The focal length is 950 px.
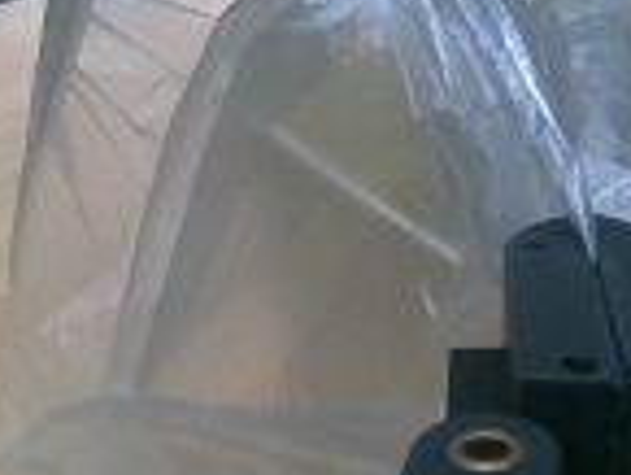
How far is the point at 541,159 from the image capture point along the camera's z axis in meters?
0.12

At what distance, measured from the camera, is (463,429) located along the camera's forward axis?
0.245ft

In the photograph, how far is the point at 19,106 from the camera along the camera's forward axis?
430mm

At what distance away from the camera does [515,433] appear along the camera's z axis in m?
0.07

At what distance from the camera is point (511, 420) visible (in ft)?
0.24

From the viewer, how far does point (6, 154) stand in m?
0.40

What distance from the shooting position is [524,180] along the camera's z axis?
0.12 metres
